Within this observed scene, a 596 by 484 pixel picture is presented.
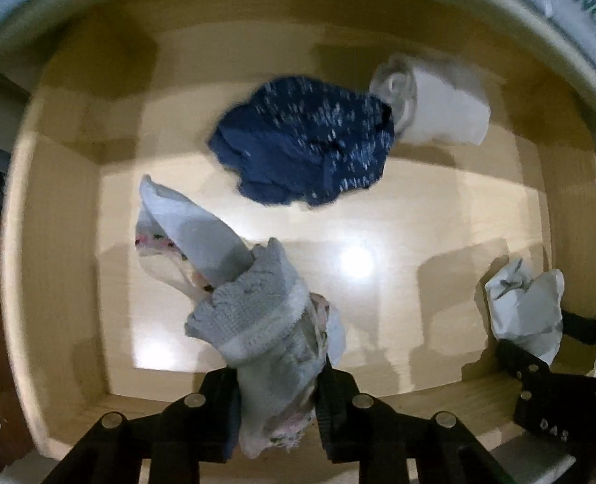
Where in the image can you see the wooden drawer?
(56, 278)

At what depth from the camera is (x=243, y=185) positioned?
0.147 meters

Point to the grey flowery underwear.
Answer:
(254, 313)

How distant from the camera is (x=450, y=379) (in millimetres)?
167

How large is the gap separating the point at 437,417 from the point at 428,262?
12.8 cm

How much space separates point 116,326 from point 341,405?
15.2cm

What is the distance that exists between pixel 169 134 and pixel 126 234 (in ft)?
0.238

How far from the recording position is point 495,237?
0.608ft

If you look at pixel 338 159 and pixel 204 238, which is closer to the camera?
pixel 204 238

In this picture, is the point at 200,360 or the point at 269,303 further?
the point at 200,360

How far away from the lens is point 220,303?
0.101 m

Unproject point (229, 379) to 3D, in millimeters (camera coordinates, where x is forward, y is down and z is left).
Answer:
(86, 48, 24)

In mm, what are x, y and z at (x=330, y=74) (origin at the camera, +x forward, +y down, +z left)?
(181, -126, -26)

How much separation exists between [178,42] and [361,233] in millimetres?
212

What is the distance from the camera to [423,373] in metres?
0.167

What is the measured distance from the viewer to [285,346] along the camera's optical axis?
97mm

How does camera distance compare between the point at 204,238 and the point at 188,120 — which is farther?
the point at 188,120

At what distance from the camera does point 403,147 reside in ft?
0.595

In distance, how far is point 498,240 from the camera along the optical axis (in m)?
0.185
